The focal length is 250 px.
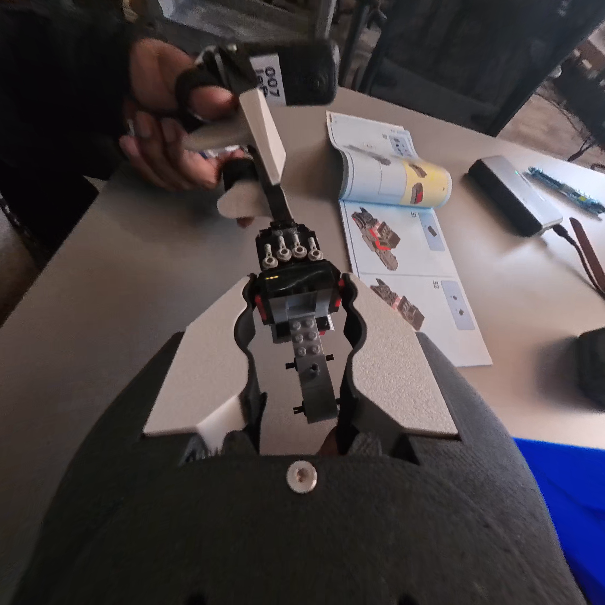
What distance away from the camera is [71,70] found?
0.679ft

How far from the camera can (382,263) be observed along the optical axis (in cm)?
26.7

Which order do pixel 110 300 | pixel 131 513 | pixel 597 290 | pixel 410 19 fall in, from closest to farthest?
pixel 131 513 < pixel 110 300 < pixel 597 290 < pixel 410 19

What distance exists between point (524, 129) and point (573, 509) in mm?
3564

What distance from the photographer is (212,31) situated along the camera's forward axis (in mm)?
1484

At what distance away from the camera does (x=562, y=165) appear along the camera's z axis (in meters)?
0.450

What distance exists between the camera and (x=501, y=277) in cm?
29.6

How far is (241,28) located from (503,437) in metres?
2.320

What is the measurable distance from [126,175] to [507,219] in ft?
1.521

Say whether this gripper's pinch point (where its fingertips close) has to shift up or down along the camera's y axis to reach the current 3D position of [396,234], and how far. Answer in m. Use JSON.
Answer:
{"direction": "up", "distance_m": 0.062}

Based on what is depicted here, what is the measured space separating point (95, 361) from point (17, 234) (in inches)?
6.46

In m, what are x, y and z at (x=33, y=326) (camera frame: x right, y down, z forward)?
(-0.189, 0.017, 0.178)

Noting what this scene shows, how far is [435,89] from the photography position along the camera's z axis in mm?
781

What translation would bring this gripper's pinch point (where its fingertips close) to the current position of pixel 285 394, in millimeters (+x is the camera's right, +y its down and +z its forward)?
(-12, 85, 40)

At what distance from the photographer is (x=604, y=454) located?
0.124m

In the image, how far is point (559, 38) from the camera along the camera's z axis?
60.4cm

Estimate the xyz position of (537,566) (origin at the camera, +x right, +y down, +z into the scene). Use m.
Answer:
(0.040, 0.045, 0.044)

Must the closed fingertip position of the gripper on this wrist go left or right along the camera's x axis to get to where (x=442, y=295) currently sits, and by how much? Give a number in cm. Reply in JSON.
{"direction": "right", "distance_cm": 14.8}

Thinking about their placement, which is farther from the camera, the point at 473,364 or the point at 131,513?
the point at 473,364

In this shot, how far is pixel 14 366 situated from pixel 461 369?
0.342m

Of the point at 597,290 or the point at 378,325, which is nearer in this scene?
the point at 378,325

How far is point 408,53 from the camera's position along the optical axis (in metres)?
0.716

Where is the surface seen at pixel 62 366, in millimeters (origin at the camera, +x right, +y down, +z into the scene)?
(-162, 43, 171)

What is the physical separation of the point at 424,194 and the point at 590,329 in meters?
0.244

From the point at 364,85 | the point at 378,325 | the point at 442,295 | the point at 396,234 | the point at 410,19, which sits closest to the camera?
the point at 378,325

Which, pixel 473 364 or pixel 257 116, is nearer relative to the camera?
pixel 257 116

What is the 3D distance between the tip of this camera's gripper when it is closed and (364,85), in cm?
95.5
